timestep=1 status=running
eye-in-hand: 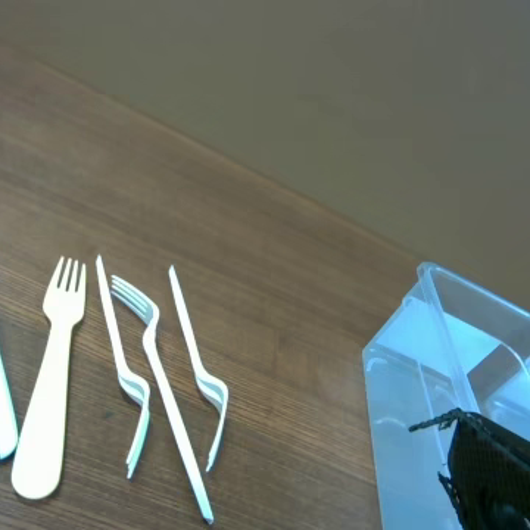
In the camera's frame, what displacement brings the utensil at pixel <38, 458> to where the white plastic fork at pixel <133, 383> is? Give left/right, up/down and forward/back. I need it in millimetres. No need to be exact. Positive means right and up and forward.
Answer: [+36, +24, +54]
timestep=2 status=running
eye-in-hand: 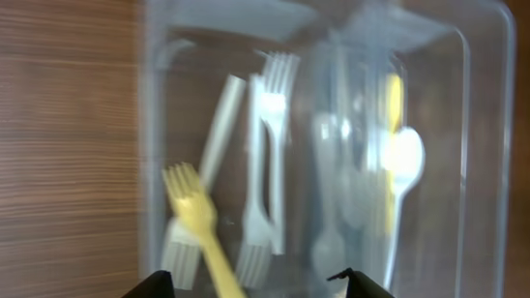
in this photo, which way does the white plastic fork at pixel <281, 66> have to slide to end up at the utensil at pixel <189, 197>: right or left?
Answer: left
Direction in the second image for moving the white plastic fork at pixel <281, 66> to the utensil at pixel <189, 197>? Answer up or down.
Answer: down
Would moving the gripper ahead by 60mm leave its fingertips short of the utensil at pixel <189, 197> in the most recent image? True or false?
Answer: True.
